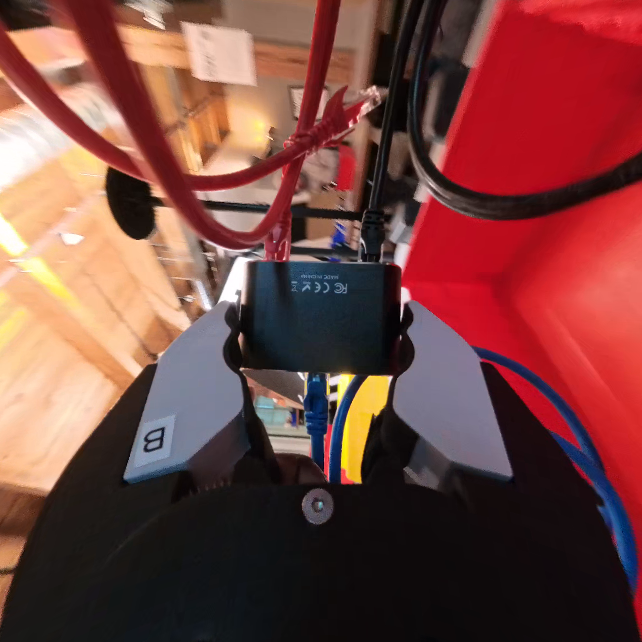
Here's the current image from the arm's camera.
> Give me the range from the camera to the point at [608, 454]. (Unit: centimeters)
17.4
> which one is more distant the point at [597, 240] or the point at [21, 210]
point at [21, 210]
> Looking at this photo, what's the depth of the point at [175, 233]? (Unit: centimeters)
340.7
